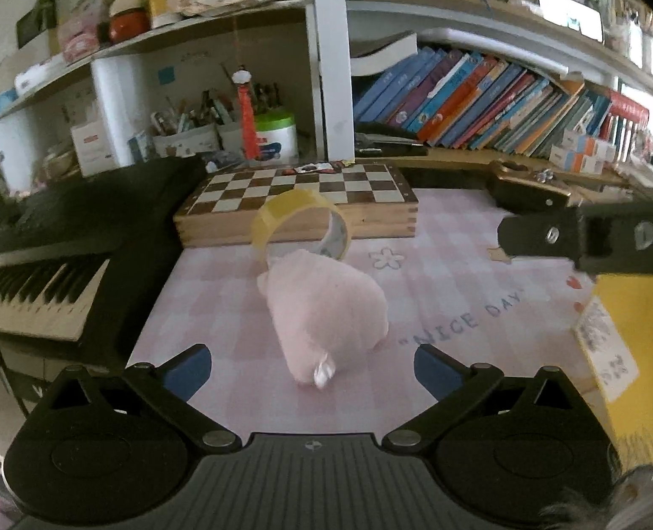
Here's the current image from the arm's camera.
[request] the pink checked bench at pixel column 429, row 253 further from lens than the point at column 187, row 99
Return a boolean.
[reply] False
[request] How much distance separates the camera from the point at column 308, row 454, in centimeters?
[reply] 5.5 cm.
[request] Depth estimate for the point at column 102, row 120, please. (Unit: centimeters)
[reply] 45.7 cm.
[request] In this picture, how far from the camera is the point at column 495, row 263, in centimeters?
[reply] 32.0 cm.
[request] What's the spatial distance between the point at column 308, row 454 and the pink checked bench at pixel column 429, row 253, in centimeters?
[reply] 31.2 cm.
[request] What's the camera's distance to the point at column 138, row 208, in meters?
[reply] 0.365 m.
